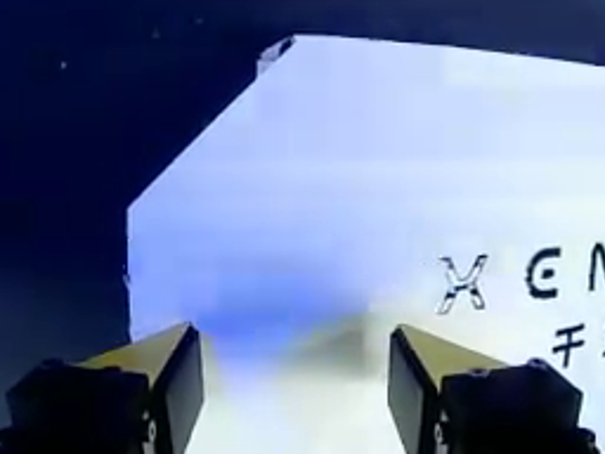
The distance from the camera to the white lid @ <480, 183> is 126 millimetres.
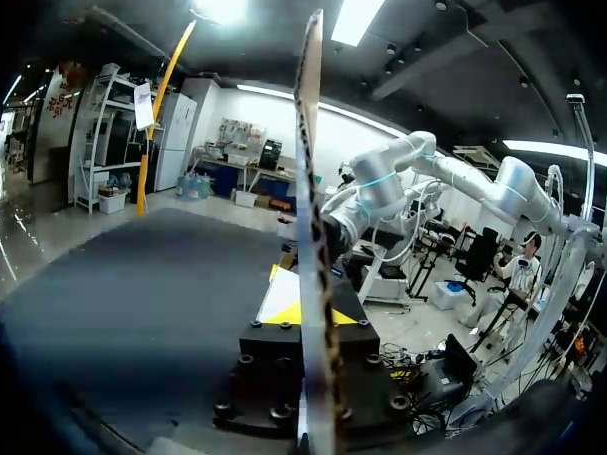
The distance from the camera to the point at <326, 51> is 2763 millimetres.
